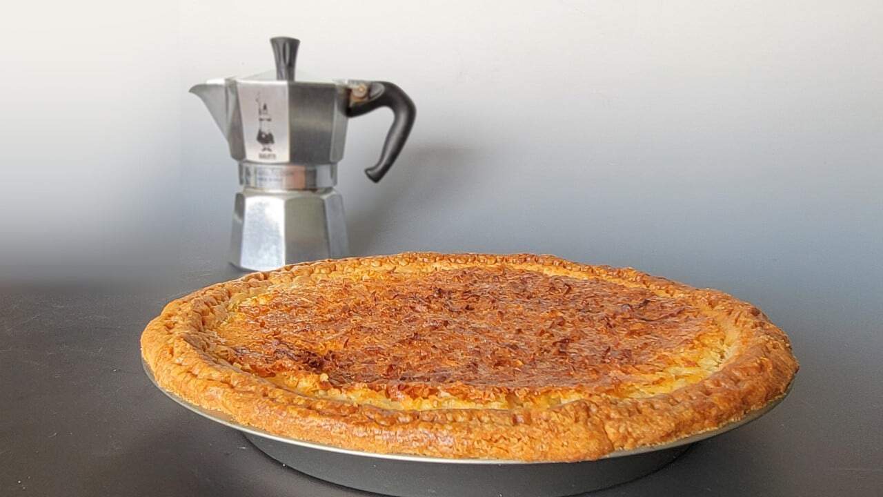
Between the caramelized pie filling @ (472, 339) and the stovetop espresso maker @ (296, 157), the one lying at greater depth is the stovetop espresso maker.
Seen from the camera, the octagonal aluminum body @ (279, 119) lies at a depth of 751mm.
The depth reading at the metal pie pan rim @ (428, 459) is 416mm.
